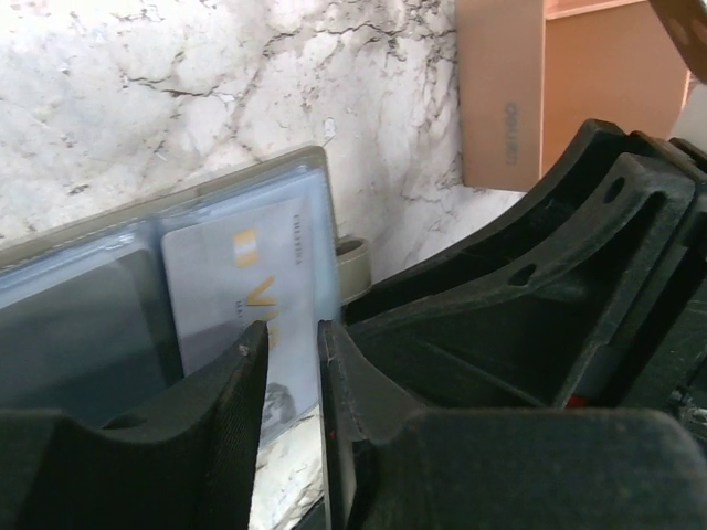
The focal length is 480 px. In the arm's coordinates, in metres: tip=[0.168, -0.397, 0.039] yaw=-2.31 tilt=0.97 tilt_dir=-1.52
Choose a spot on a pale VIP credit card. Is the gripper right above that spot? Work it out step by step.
Pale VIP credit card: at (238, 258)
Where the gripper would land: (234, 309)
Error right in the picture ~ -0.007 m
Error up in the picture ~ 0.021 m
Picture right, in the arm's axes = (cos(yaw), sin(yaw)) = (cos(-2.31), sin(-2.31)) = (-0.674, -0.739)
Picture up, in the arm's axes = (-sin(yaw), cos(yaw)) = (0.739, -0.674)
Move = error right * picture right + error up * picture up = -0.007 * (-0.674, -0.739) + 0.021 * (0.739, -0.674) = (0.020, -0.009) m
New position = tip + move = (0.168, -0.397) + (0.020, -0.009) = (0.188, -0.406) m
Distance to move = sqrt(0.020**2 + (-0.009)**2) = 0.022 m
Lined up (within 0.02 m)? 0.022 >= 0.02, so no
